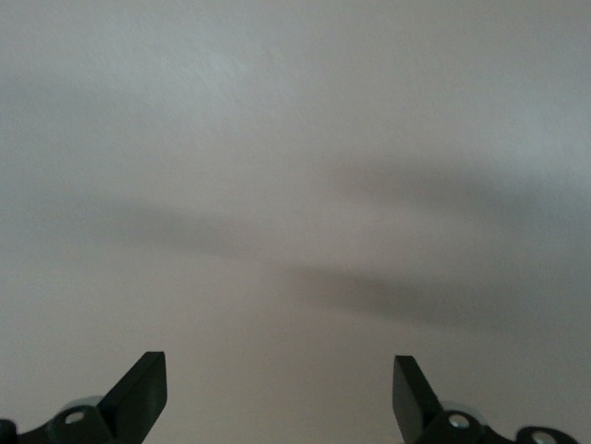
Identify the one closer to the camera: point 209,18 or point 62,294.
Point 209,18.

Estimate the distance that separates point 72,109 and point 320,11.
Roughly 8.1in.

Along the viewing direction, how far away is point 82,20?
Roughly 11.5in.

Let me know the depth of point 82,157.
Roughly 12.5in.

